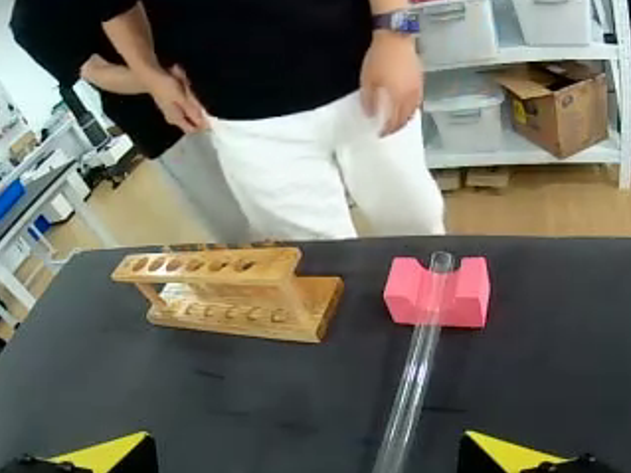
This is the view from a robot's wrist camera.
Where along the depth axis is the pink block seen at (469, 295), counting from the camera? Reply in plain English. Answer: In camera coordinates, the pink block seen at (469, 295) has a depth of 29.2 cm.
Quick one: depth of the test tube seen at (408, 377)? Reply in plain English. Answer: The estimated depth of the test tube seen at (408, 377) from the camera is 28.5 cm.
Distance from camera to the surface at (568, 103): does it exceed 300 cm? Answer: No
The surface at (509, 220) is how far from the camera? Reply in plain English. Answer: From the viewpoint of this photo, the surface at (509, 220) is 142.5 cm away.
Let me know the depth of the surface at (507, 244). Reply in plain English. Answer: In camera coordinates, the surface at (507, 244) has a depth of 36.3 cm.
